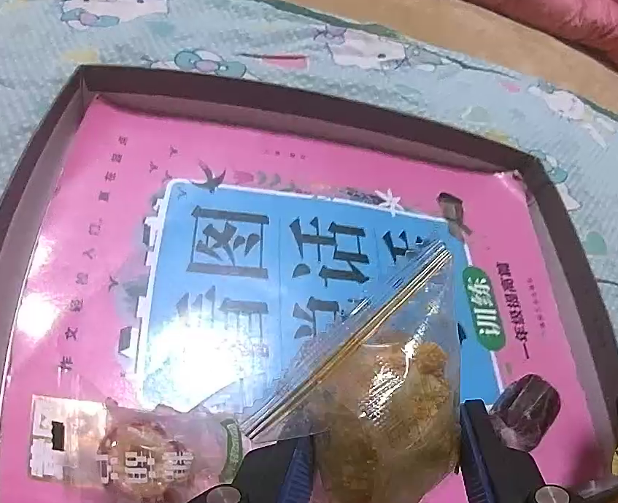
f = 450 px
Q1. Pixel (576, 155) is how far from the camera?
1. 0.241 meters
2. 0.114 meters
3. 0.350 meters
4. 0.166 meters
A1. 3

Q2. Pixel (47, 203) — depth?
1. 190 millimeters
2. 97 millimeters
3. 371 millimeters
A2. 1

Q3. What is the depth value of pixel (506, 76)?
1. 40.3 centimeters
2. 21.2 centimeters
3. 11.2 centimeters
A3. 1

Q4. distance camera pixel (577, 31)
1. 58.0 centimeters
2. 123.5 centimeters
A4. 1

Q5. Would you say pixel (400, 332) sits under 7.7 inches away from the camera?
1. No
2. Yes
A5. 2

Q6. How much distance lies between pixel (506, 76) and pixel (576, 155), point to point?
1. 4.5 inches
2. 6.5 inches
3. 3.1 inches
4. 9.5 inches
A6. 1

